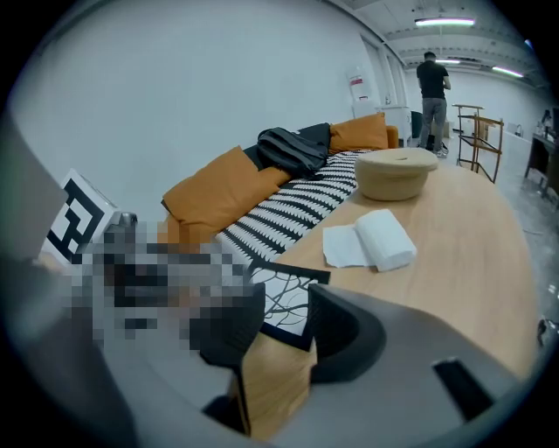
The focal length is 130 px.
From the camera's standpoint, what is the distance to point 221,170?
24.65 inches

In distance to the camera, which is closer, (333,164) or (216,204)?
(216,204)

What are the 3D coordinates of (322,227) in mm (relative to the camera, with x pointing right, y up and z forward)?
(93, -14, 284)

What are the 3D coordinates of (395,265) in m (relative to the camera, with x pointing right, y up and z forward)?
(0.167, -0.065, 0.151)

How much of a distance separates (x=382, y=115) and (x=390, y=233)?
1241 millimetres

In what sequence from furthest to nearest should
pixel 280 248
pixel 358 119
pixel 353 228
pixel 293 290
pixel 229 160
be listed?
1. pixel 358 119
2. pixel 229 160
3. pixel 280 248
4. pixel 353 228
5. pixel 293 290

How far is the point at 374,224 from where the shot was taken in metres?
0.199

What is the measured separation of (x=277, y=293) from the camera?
18.9 cm

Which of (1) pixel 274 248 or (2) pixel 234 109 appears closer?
(1) pixel 274 248

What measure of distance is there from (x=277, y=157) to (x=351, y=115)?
1.530 m

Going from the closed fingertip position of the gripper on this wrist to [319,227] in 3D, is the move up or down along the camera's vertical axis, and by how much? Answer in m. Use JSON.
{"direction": "up", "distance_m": 0.039}

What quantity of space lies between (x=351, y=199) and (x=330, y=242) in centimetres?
16.2

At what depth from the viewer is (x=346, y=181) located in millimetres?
581

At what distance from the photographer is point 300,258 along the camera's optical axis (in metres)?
0.240

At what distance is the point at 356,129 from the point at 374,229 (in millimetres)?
1159

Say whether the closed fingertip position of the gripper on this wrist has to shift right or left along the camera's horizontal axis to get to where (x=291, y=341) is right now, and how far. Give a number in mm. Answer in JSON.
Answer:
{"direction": "right", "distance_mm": 19}

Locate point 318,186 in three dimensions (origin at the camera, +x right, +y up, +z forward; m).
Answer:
(0.179, 0.168, 0.608)

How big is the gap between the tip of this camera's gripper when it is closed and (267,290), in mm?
111

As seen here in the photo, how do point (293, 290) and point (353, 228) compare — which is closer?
point (293, 290)

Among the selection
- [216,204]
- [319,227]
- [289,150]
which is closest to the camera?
[319,227]

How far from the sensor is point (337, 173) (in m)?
0.674

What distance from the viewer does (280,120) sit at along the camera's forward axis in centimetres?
91.4

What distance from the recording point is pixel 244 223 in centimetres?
56.2

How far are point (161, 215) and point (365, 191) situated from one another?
3.375ft

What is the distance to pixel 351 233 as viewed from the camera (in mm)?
240

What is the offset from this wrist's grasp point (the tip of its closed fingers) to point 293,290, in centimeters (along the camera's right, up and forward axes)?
(2.6, -5.1, 7.9)

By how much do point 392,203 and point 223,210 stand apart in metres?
0.627
